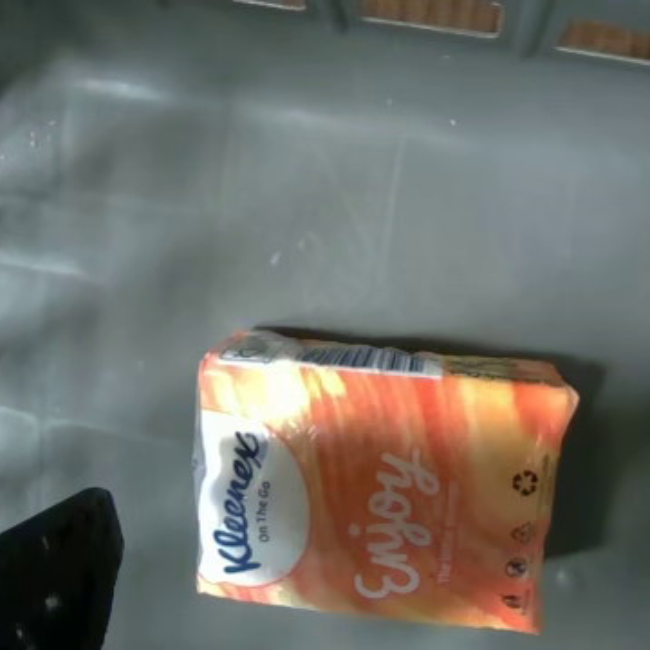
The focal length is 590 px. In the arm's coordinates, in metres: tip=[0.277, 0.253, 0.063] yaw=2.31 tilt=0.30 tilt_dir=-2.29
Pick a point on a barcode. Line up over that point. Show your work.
Barcode: at (360, 358)
Going straight down, the gripper lands at: (409, 493)
Gap right in the image ≈ -0.010 m
Gap up in the image ≈ 0.024 m
Image right, in the arm's axes = (cos(yaw), sin(yaw)) = (cos(2.31), sin(2.31)) = (-0.674, 0.739)
Image up, in the arm's axes = (-sin(yaw), cos(yaw)) = (-0.739, -0.674)
Move = gap right × image right + gap up × image up = -0.010 × (-0.674, 0.739) + 0.024 × (-0.739, -0.674) = (-0.011, -0.024) m
Goal = tip + move = (0.277, 0.253) + (-0.011, -0.024) = (0.266, 0.229) m
Distance to move = √((-0.011)² + (-0.024)²) = 0.026 m
Lined up already (within 0.02 m)? 0.026 ≥ 0.02, so no
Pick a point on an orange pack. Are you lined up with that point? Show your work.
Orange pack: at (376, 452)
Going straight down, the gripper lands at: (409, 493)
Gap right in the image ≈ -0.006 m
Gap up in the image ≈ 0.008 m
Image right, in the arm's axes = (cos(yaw), sin(yaw)) = (cos(2.31), sin(2.31)) = (-0.674, 0.739)
Image up, in the arm's axes = (-sin(yaw), cos(yaw)) = (-0.739, -0.674)
Move = gap right × image right + gap up × image up = -0.006 × (-0.674, 0.739) + 0.008 × (-0.739, -0.674) = (-0.002, -0.010) m
Goal = tip + move = (0.277, 0.253) + (-0.002, -0.010) = (0.275, 0.243) m
Distance to move = √((-0.002)² + (-0.010)²) = 0.010 m
Lined up (within 0.02 m)? 0.010 < 0.02, so yes
